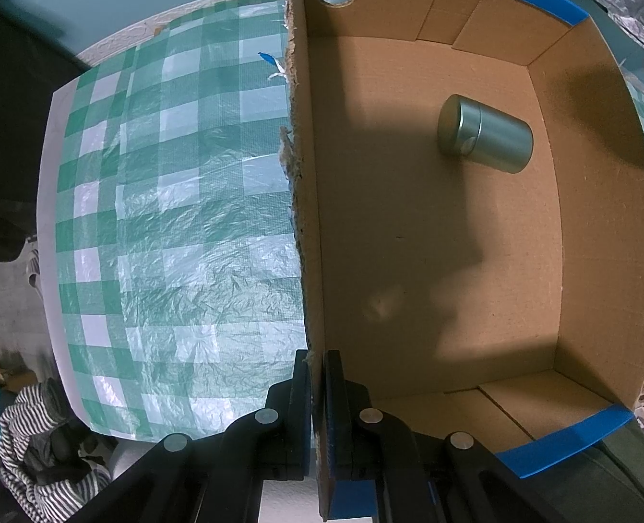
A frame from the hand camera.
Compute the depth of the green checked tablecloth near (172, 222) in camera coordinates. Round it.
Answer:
20 cm
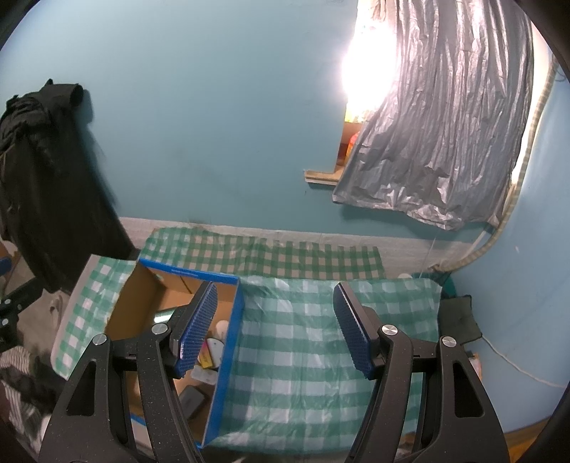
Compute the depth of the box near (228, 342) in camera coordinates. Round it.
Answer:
32 cm
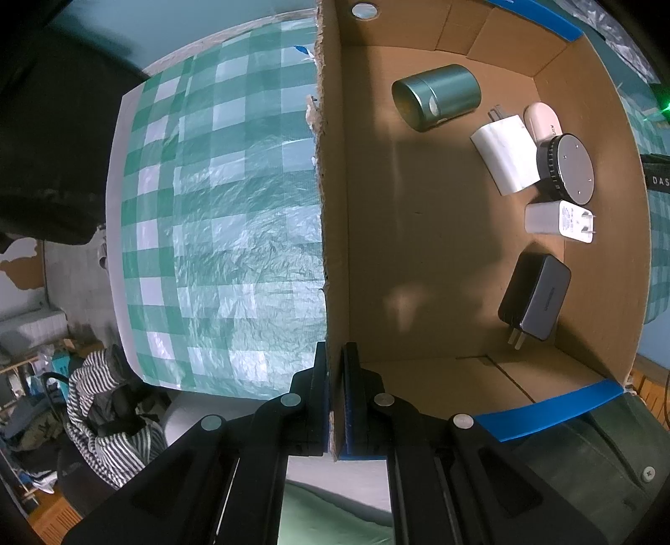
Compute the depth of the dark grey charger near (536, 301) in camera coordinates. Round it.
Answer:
15 cm
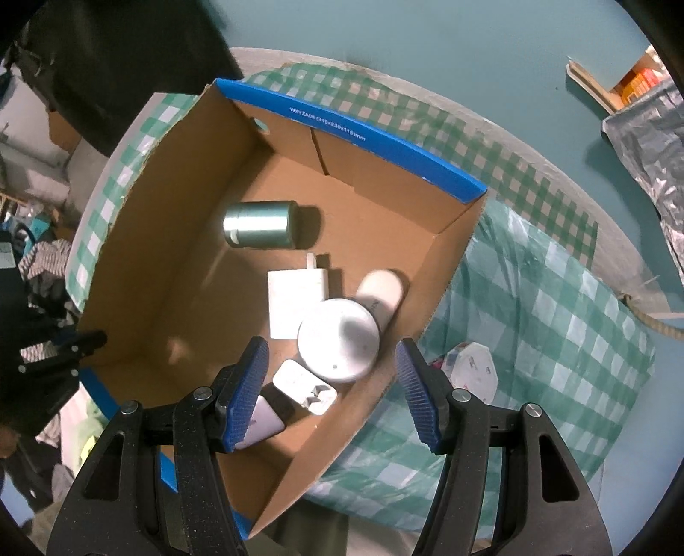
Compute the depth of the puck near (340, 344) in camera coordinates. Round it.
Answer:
18 cm
